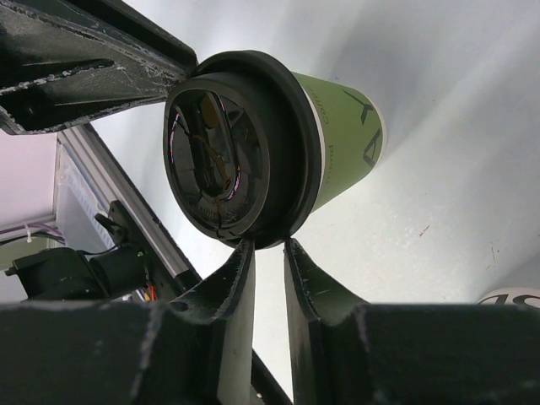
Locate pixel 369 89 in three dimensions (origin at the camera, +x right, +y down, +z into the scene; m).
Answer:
(0.062, -0.075, 0.215)

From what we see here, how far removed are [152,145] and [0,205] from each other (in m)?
0.410

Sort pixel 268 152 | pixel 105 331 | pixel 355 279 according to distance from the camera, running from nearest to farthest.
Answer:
pixel 105 331 < pixel 268 152 < pixel 355 279

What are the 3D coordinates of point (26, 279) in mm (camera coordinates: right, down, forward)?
(-272, 82, 359)

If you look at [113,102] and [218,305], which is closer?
[218,305]

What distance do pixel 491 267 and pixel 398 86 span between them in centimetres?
12.2

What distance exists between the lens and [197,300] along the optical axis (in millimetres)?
76

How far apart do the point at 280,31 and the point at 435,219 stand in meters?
0.175

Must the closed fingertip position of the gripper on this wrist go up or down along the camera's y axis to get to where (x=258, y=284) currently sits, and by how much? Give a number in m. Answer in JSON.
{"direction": "down", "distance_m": 0.063}

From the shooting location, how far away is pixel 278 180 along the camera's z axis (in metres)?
0.130

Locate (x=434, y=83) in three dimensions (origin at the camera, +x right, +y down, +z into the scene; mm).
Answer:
(93, -70, 189)

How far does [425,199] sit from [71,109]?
0.671ft

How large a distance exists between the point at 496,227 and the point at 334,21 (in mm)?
164

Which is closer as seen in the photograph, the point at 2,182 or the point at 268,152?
the point at 268,152

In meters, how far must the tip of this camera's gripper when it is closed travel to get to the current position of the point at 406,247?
0.117

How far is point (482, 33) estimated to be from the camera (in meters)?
0.170

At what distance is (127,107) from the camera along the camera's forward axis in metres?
0.160

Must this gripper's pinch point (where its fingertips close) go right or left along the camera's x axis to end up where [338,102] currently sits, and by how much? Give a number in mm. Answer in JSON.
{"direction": "right", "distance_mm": 32}

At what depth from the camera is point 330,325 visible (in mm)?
44

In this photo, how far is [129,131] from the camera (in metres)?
0.424

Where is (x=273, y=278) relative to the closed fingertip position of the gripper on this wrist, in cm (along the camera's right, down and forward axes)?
(0.1, 5.3, 16.4)

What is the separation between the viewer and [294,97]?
124 mm

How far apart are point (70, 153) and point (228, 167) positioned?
531mm

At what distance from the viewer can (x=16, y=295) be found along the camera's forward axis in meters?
0.346

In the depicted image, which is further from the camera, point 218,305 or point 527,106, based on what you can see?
point 527,106

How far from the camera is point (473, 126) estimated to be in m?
0.181

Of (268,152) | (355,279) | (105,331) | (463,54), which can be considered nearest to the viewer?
(105,331)
